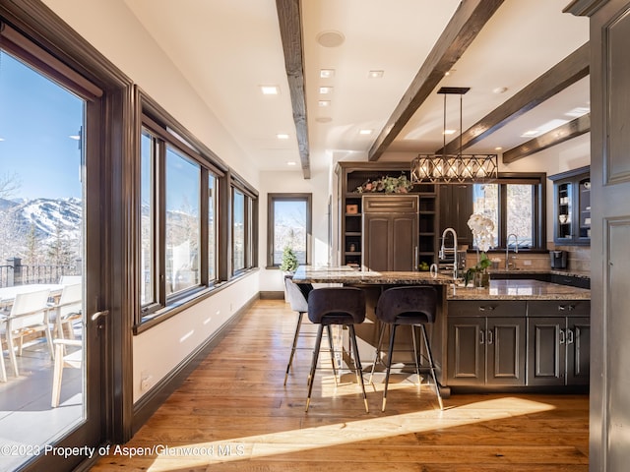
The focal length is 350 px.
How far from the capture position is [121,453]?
7.24 ft

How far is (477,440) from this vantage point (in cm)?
238

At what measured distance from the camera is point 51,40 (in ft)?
5.59

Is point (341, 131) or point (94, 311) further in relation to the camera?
point (341, 131)

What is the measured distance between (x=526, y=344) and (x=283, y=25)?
311 centimetres

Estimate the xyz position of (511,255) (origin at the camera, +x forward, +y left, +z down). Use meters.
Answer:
(5.98, -3.33, 0.33)

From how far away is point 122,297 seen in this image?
2256 mm

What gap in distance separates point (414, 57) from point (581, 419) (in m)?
3.10

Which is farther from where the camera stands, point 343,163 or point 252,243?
point 252,243

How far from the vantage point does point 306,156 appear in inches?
232

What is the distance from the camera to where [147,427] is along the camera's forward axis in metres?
2.50

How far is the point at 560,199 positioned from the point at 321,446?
17.4 feet

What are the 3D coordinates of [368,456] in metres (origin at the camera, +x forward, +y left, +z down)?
(2.18, -0.33, 1.37)

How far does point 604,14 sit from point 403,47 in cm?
153

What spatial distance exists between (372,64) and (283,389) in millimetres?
2971

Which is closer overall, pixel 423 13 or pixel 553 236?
pixel 423 13

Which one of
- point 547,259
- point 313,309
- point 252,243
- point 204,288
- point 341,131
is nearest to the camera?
point 313,309

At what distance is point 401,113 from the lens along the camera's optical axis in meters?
3.91

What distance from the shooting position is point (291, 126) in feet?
15.8

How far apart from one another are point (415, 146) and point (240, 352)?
4.16 meters

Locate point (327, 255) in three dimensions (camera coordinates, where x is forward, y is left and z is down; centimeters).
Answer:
(791, -28, 43)

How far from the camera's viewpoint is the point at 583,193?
4.99 meters

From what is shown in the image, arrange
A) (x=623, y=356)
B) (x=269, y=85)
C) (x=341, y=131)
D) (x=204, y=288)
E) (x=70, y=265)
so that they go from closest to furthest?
(x=623, y=356), (x=70, y=265), (x=269, y=85), (x=204, y=288), (x=341, y=131)
